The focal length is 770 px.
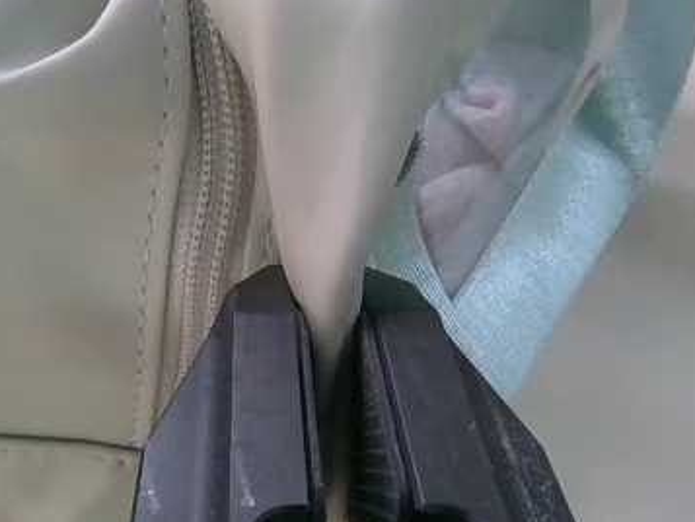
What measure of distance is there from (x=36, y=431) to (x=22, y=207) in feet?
0.167

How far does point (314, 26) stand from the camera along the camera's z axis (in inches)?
3.47

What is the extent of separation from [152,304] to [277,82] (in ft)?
0.148

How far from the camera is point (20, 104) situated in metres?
0.105

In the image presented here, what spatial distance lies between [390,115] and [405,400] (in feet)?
0.104

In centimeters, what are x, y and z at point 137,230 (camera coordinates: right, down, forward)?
(-3.2, -0.5, 11.3)

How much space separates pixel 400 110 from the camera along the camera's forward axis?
0.085 meters

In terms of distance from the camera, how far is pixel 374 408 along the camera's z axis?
0.071 meters

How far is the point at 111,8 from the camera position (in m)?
0.102

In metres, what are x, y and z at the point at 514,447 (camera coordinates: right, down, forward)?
(0.014, 0.016, 0.071)

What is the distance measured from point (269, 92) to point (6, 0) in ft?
0.168

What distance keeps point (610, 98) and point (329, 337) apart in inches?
5.84

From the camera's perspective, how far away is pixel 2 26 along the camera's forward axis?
0.360ft

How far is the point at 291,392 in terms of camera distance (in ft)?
0.229

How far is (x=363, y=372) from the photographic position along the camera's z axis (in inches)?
2.97

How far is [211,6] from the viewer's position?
9.7 cm

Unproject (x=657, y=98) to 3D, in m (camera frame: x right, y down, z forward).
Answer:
(0.079, -0.042, 0.209)
